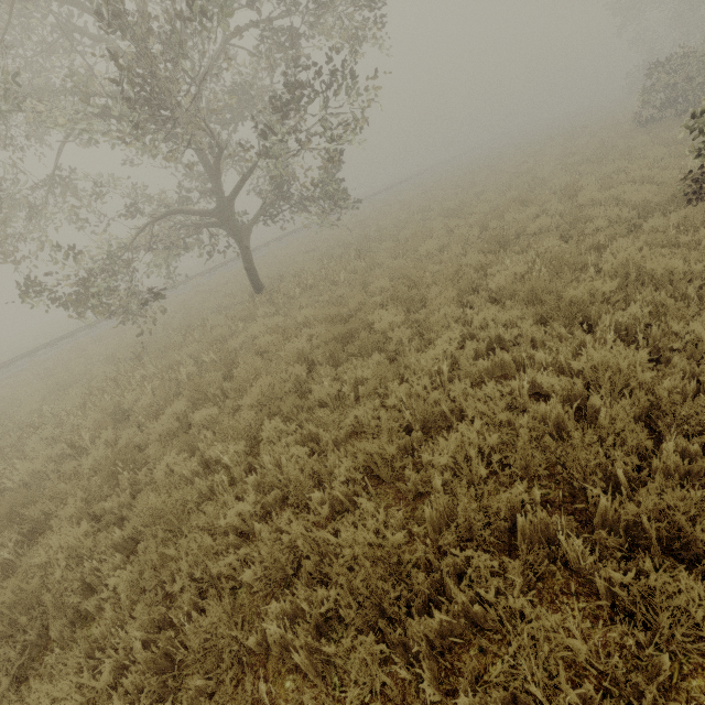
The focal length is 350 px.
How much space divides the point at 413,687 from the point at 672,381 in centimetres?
349

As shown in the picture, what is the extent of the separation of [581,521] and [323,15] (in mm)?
13162

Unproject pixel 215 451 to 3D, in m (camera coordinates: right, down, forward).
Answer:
(-1.98, 1.42, 5.09)

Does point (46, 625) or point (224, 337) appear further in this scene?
point (224, 337)

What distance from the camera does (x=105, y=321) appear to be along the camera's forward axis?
2270 centimetres

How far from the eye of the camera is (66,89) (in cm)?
802

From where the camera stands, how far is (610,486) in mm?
2744

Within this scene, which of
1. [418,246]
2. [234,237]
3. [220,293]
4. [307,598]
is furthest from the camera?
[220,293]

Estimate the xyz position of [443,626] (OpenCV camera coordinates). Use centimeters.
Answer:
(65, 195, 251)

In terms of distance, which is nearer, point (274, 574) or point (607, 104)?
point (274, 574)

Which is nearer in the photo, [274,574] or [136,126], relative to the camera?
[274,574]

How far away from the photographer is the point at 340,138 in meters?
10.2

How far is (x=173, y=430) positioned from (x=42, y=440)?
167 inches

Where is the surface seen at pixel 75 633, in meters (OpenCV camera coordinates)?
(-2.67, 2.71, 3.40)

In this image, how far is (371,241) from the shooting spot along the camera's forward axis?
14805mm

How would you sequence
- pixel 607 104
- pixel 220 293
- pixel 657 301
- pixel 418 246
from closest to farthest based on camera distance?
pixel 657 301, pixel 418 246, pixel 220 293, pixel 607 104

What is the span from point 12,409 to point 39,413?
438 centimetres

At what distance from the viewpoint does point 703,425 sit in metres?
3.24

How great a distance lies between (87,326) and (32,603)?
22.4 meters

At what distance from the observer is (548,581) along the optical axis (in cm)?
267

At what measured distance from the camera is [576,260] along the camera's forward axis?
6.41 meters

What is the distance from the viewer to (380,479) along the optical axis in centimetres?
411

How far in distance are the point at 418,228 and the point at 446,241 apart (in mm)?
2803
